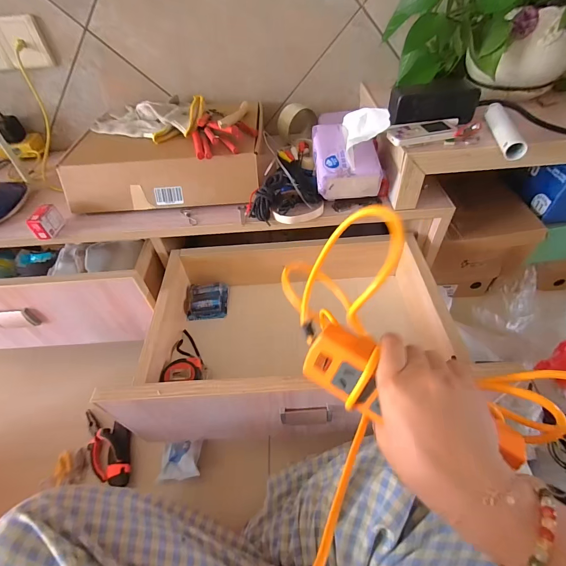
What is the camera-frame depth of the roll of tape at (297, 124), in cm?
71.1
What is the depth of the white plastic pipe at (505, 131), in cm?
47.4
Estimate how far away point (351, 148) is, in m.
0.483
